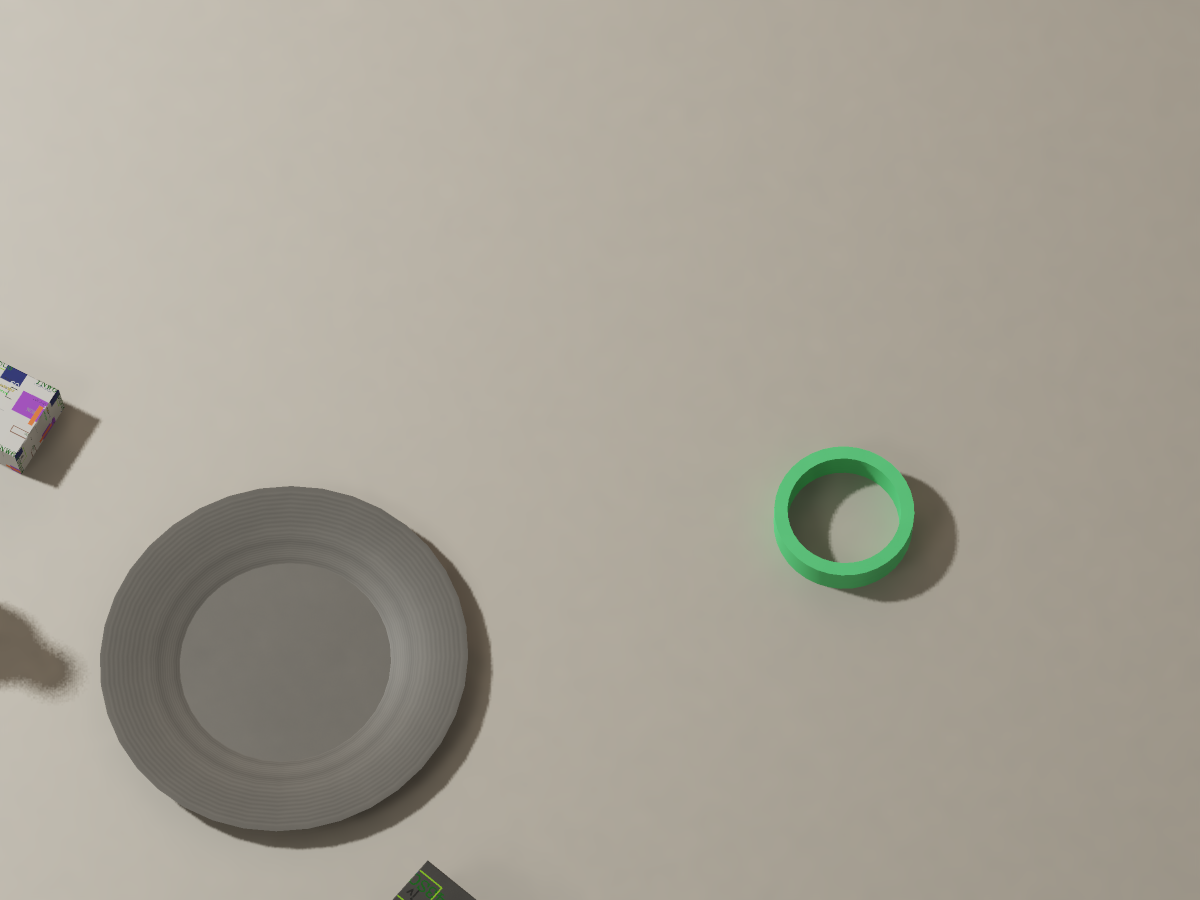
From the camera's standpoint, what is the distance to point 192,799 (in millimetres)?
2752

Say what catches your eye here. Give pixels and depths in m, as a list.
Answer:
- plate [283, 658]: 2.801 m

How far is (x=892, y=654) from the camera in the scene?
2.797 metres

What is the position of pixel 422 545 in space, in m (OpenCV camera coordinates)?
(-0.119, 0.064, 2.820)

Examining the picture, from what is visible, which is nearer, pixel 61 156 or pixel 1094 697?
pixel 1094 697

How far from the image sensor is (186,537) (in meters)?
2.828

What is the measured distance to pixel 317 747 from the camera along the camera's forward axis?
9.105 feet

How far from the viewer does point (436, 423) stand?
113.09 inches

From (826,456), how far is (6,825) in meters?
0.598

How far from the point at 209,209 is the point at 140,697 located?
36.9 centimetres

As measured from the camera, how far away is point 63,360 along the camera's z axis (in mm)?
2897

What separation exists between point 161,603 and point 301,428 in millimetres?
160

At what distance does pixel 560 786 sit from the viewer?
276.5cm

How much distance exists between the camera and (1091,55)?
2.977m

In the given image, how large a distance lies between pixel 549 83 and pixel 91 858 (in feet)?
2.119

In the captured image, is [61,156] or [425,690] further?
[61,156]

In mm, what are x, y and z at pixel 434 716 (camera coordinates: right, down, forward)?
(-109, 176, 2772)
